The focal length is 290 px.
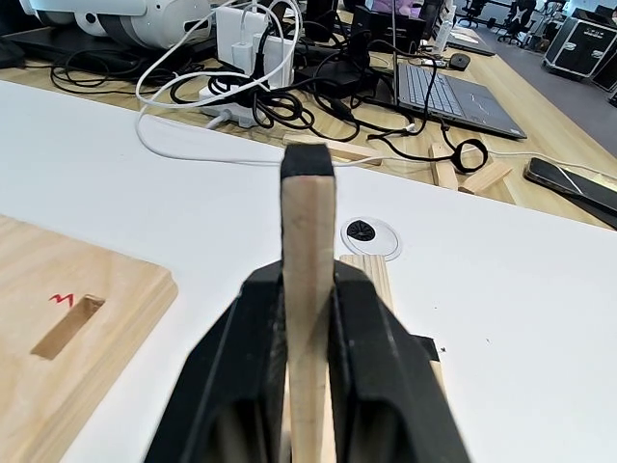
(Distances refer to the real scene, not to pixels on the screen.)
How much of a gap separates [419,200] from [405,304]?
0.151 meters

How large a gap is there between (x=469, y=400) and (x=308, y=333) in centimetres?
15.6

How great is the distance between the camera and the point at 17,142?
11.26 inches

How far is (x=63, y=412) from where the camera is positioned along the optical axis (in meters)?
0.127

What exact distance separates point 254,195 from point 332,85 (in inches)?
13.67

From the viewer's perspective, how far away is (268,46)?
1.360 ft

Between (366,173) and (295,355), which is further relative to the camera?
(366,173)

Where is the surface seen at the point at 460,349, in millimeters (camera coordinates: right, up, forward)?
(105, -69, 202)

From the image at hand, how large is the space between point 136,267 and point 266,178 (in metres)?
0.167

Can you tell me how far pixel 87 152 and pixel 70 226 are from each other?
0.355 ft

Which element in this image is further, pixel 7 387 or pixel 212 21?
pixel 212 21

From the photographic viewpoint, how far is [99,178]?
26.8cm

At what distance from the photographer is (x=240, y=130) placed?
396 mm

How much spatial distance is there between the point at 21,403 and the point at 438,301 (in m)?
0.249

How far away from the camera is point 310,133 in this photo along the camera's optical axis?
415 mm

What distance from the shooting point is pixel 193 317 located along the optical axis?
7.45 inches

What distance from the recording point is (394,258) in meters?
0.255

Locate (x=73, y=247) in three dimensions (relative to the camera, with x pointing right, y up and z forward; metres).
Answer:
(-0.147, 0.001, 0.183)

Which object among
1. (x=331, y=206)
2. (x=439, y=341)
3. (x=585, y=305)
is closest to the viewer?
(x=331, y=206)

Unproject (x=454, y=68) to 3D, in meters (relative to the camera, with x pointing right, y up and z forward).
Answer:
(0.449, 0.557, 0.900)

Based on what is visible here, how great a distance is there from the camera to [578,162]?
503mm

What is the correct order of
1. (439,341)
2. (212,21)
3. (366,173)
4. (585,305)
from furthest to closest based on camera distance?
1. (212,21)
2. (366,173)
3. (585,305)
4. (439,341)

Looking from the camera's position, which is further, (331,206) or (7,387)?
(7,387)
